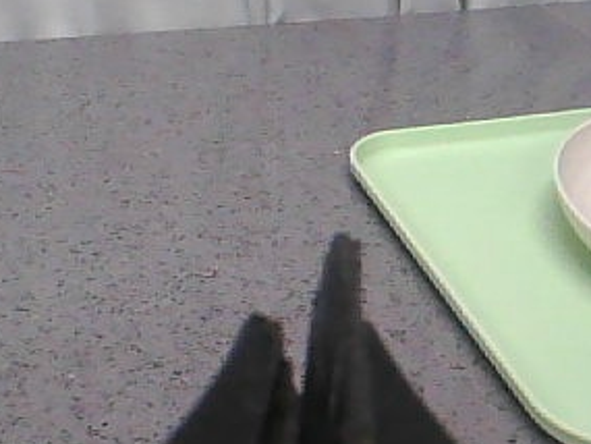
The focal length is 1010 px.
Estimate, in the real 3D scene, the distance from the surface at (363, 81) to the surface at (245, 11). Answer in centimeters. 14.6
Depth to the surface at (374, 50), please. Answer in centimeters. 74.2
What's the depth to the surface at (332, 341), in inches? 4.4
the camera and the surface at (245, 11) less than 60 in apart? Yes
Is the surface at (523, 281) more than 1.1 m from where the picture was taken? No
